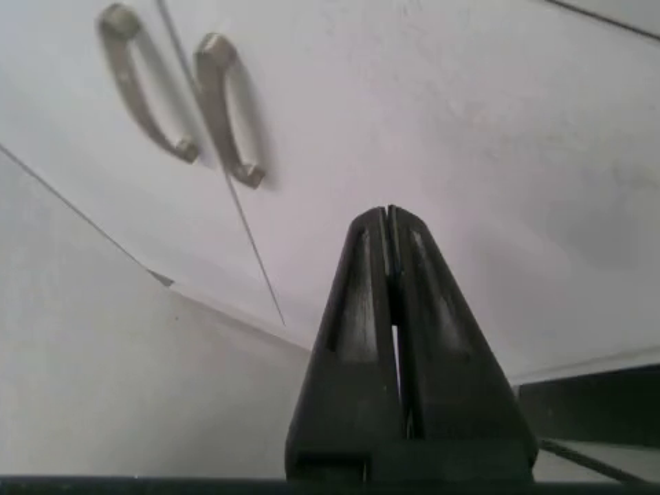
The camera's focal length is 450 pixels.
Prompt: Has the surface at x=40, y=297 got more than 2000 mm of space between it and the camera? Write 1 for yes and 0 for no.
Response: 0

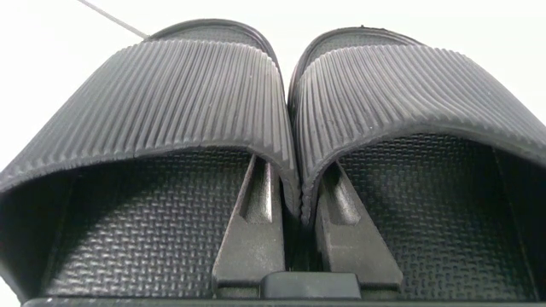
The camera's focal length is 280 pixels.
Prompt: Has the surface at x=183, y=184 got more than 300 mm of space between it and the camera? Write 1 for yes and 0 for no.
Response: 0

